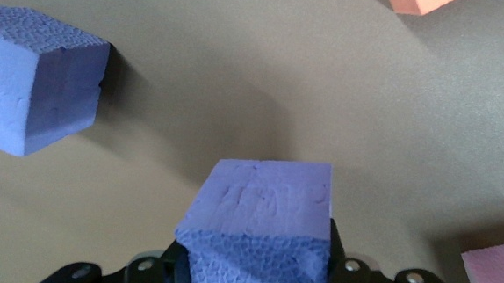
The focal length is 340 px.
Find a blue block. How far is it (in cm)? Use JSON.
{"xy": [54, 62], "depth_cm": 16.9}
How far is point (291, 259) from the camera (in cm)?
12.3
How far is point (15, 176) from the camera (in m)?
0.253
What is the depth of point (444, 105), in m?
0.199
